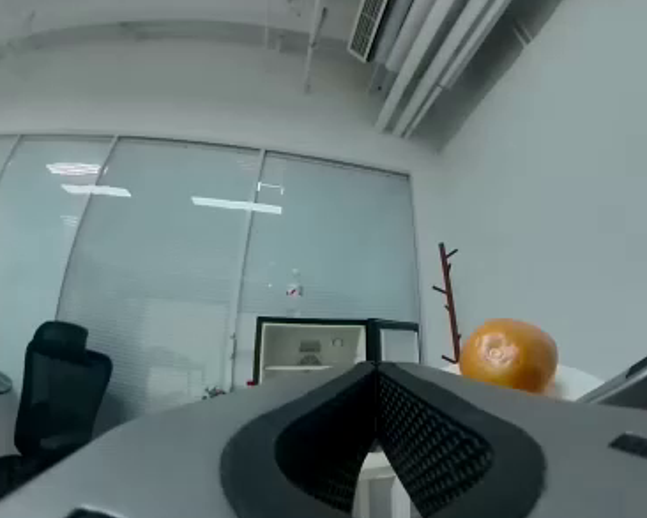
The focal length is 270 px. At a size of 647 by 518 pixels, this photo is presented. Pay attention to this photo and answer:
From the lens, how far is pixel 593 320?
0.686m

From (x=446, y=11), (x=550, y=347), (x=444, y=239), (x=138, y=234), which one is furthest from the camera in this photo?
(x=444, y=239)

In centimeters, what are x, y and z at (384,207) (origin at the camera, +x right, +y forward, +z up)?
(40.2, 171.4, 34.2)

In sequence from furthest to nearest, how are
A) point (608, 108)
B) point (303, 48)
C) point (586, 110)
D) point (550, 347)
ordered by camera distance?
point (303, 48), point (586, 110), point (608, 108), point (550, 347)

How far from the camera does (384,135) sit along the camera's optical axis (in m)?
1.877

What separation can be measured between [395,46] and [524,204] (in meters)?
1.240

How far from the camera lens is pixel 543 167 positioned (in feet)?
3.033

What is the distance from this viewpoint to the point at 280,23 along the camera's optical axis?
1596 millimetres

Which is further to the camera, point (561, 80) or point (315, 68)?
point (315, 68)

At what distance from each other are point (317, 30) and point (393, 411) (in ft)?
6.885

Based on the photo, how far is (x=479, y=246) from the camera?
1389 mm

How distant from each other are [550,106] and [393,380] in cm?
146.9

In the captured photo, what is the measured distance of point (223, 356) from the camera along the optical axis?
135.7cm

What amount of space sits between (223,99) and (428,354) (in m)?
2.240

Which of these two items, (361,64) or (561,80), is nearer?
(561,80)

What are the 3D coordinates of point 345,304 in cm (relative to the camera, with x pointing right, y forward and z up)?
(12.1, 150.7, -26.2)

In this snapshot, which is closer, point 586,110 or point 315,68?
point 586,110

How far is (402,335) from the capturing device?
3.521 feet

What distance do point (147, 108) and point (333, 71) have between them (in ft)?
5.016

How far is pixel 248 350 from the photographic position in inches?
54.28

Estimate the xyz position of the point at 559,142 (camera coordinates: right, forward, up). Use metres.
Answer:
(1.027, 0.821, 0.506)

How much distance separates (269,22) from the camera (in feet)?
5.216

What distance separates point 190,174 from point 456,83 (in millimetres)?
2047
